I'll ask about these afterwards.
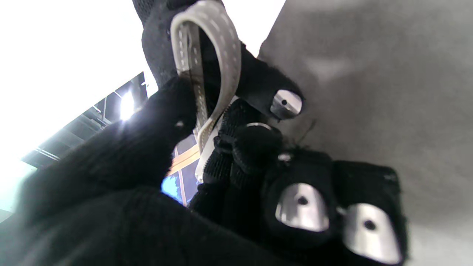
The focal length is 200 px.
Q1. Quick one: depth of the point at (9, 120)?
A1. About 92.8 centimetres.

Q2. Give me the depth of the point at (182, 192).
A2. About 68.2 centimetres.

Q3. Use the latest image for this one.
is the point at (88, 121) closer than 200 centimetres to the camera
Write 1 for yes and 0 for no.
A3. 0

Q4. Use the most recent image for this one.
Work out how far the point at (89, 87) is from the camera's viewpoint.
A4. About 102.0 centimetres.

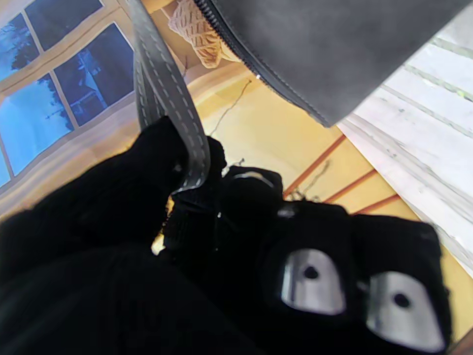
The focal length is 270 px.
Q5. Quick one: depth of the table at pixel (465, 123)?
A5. About 28.7 centimetres.

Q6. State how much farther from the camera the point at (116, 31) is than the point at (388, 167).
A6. About 19.7 centimetres.

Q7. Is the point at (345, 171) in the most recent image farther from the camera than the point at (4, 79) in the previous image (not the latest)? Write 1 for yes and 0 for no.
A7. 0

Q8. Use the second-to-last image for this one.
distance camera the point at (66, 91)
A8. About 97.5 centimetres.

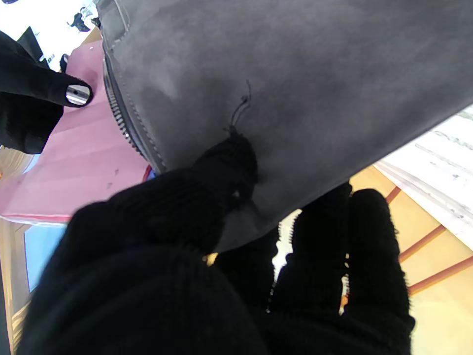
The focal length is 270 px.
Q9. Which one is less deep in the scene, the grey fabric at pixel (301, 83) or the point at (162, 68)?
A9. The grey fabric at pixel (301, 83).

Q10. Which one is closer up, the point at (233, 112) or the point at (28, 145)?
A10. The point at (233, 112).

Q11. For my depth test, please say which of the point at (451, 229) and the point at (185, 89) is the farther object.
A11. The point at (451, 229).

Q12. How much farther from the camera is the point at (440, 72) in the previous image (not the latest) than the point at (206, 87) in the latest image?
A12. 13.4 centimetres.

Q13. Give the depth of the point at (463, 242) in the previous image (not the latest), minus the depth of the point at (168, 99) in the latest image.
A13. 28.4 centimetres.

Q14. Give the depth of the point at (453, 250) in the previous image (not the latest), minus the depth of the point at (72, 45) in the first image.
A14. -37.1 centimetres.

